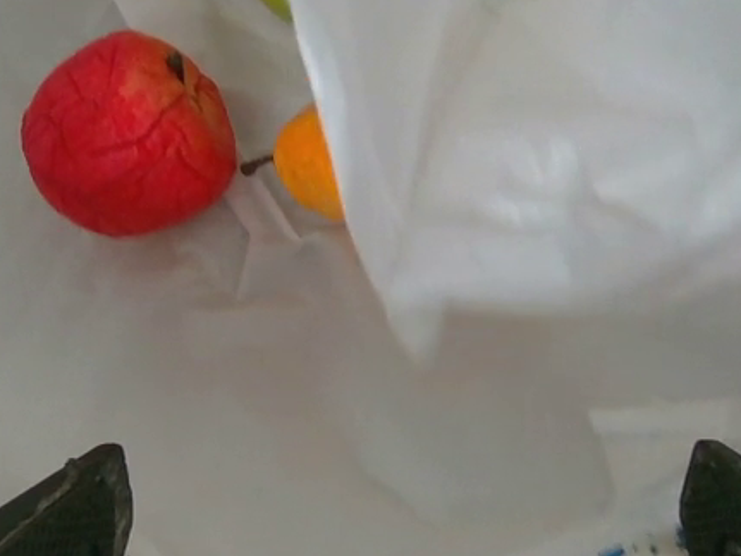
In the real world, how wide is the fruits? 62 millimeters
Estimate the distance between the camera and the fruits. 191 millimeters
